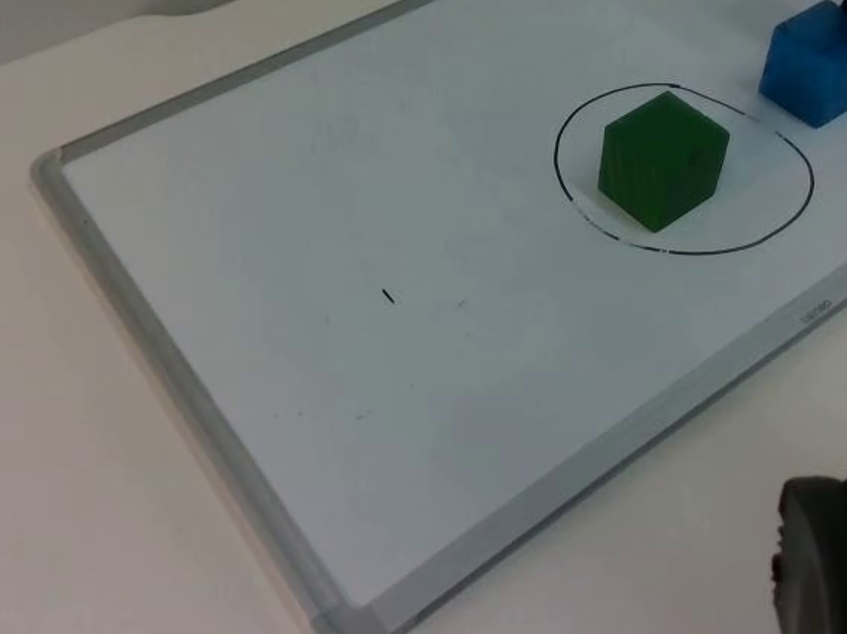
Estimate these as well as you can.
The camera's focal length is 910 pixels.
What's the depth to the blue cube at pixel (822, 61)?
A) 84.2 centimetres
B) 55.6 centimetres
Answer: B
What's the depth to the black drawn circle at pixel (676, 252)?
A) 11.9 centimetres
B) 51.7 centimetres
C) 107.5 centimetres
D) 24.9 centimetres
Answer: B
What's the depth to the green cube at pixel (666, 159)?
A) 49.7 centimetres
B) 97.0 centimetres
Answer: A
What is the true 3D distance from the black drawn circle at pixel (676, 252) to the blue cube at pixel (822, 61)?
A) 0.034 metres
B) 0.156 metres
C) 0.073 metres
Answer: B
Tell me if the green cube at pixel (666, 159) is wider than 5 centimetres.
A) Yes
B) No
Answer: A
